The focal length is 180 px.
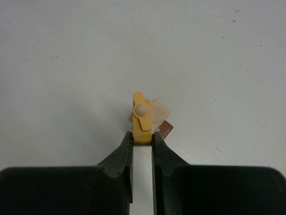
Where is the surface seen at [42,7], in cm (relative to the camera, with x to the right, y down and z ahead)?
(-20.1, -19.8, 34.0)

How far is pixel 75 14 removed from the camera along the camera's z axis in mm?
336

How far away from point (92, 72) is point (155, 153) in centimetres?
24.0

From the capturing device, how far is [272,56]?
319 millimetres

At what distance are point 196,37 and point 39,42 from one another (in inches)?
11.42

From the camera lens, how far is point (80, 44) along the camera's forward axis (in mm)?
318

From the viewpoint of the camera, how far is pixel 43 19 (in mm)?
332

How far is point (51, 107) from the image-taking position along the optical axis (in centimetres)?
28.4

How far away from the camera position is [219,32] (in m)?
0.331

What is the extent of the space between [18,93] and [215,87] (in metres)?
0.332

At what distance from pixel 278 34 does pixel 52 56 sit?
0.423 meters

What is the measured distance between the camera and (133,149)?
0.879 feet

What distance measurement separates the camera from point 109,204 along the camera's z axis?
53 mm

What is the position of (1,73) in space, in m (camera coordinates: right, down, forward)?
(-0.248, -0.060, 0.300)

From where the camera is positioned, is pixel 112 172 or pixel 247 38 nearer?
pixel 112 172

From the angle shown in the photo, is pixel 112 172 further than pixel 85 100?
No

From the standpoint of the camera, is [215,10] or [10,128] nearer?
[10,128]
